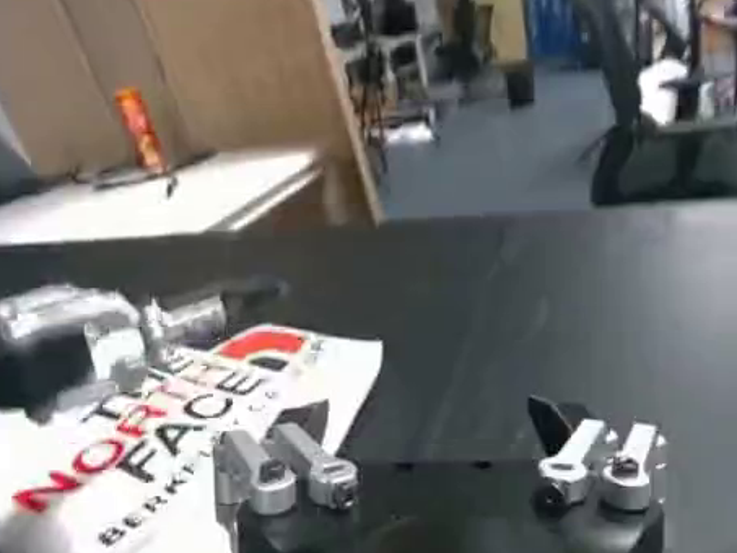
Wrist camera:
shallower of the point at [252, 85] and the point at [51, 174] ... The point at [252, 85]
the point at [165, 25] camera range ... 5.1 feet
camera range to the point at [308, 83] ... 4.9 feet
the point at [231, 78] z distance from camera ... 5.1 feet
